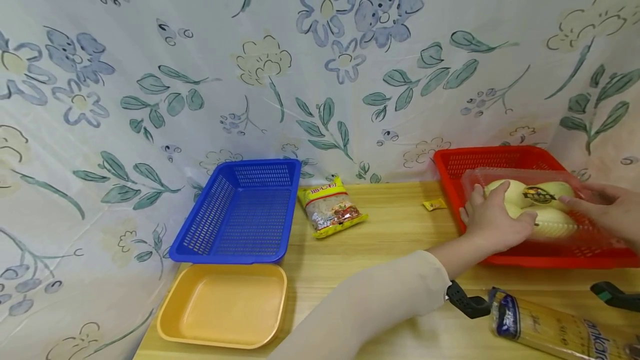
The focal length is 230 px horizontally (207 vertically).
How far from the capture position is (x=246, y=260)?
480 mm

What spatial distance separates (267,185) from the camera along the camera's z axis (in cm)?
76.1

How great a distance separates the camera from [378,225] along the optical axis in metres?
0.608

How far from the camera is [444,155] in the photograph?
2.092ft

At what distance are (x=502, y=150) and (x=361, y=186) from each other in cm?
38.1

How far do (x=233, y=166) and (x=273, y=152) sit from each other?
14.0cm

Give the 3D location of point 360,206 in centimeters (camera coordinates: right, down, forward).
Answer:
(12.5, 8.2, 65.1)

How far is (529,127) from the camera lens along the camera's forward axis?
0.569 m

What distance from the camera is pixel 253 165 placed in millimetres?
729

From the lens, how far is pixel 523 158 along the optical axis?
0.614 m

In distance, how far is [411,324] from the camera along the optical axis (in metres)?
0.458

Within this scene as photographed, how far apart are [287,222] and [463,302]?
0.343 metres

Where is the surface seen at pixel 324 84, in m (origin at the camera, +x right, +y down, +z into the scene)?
(0.020, -0.226, 0.503)

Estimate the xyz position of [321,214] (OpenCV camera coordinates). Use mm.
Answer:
(16, 101, 611)

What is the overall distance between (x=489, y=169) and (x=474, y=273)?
24.2 cm

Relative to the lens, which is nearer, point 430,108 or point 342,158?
point 430,108

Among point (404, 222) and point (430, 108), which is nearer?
point (430, 108)

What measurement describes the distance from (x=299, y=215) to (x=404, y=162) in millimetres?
336

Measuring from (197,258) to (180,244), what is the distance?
0.059m

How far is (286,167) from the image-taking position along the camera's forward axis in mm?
711

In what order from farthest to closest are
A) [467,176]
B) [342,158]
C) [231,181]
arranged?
[231,181], [342,158], [467,176]

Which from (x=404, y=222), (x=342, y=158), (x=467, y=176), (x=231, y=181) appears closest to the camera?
(x=467, y=176)

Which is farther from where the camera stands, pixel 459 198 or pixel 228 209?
pixel 228 209
